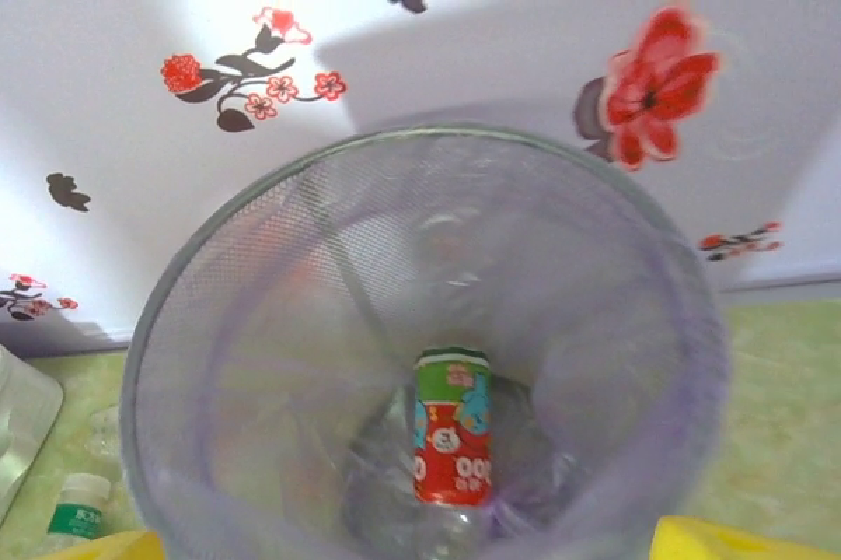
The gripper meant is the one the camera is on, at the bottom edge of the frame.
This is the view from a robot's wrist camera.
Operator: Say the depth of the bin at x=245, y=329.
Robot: approximately 31 centimeters
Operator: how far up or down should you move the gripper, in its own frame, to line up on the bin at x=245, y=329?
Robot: 6 centimeters down
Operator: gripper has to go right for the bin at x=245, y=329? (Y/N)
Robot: N
